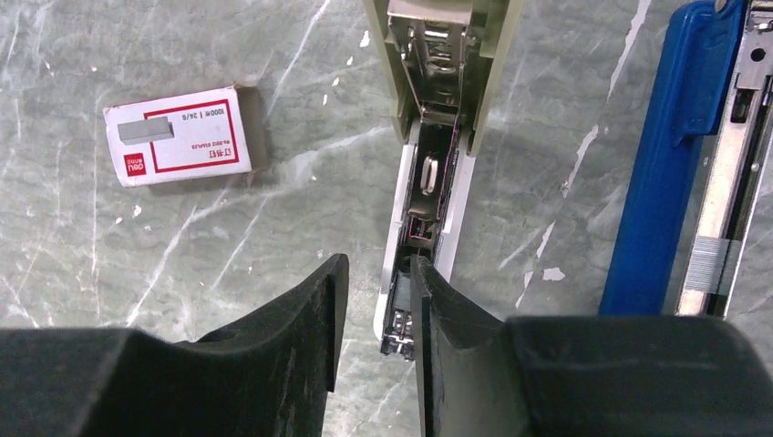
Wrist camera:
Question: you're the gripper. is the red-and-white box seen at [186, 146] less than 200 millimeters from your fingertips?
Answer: Yep.

